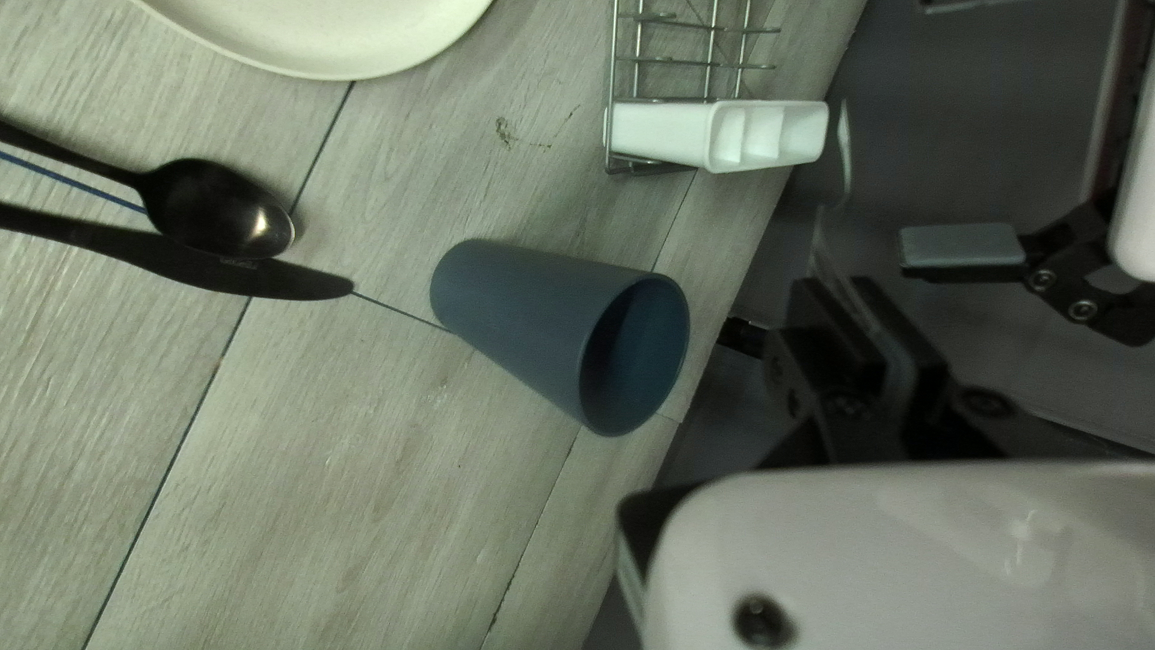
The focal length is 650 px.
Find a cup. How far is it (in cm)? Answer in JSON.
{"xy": [528, 313], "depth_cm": 32.4}
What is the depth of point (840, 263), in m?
0.706
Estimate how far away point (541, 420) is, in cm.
52.3
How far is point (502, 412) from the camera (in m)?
0.488
